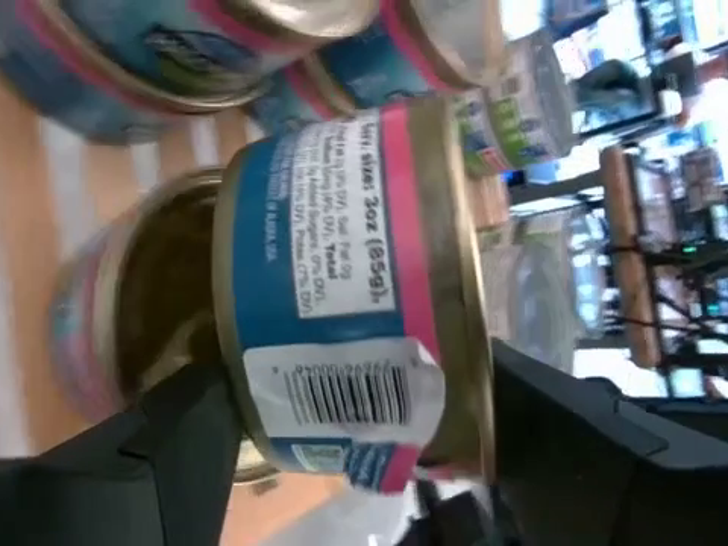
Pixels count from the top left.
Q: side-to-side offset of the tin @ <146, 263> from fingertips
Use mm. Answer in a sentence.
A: The lateral offset of the tin @ <146, 263> from the gripper fingertips is 45 mm to the left.
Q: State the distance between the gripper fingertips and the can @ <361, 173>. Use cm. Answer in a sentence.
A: From the end effector fingertips to the can @ <361, 173> it is 4.7 cm.
